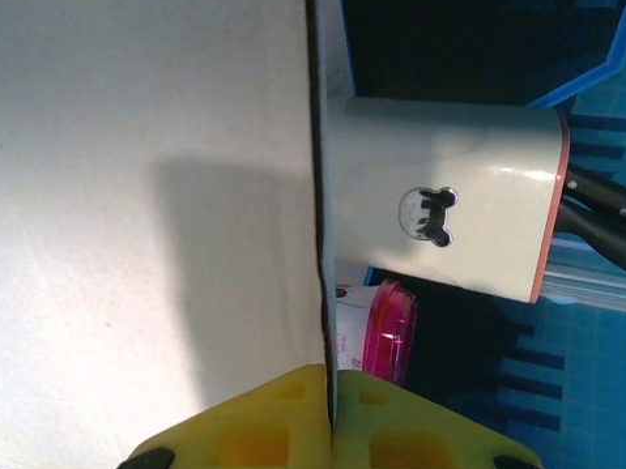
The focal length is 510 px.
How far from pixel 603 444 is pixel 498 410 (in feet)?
0.437

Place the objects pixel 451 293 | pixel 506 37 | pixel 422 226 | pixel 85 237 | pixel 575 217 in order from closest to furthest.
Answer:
pixel 85 237 < pixel 422 226 < pixel 575 217 < pixel 506 37 < pixel 451 293

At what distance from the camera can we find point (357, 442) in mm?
67

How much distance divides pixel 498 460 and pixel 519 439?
71.4 centimetres

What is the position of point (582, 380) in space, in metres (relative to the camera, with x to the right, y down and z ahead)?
(0.377, 0.205, 0.706)

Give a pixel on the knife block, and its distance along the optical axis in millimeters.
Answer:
(451, 209), 352 millimeters

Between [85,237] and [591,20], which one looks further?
[591,20]

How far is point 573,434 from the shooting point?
673 mm

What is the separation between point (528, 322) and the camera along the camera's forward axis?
0.763 meters

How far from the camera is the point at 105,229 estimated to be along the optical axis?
3.95 inches

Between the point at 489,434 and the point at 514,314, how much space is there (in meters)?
0.768

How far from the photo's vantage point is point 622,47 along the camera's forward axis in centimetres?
45.3

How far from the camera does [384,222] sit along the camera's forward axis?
0.376 metres

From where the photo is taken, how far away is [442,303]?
80.6 cm

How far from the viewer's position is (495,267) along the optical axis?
356mm

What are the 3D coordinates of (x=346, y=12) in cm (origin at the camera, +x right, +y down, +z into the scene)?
(3.5, -22.9, 51.3)

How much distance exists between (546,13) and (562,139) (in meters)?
0.195

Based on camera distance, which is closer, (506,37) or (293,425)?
(293,425)
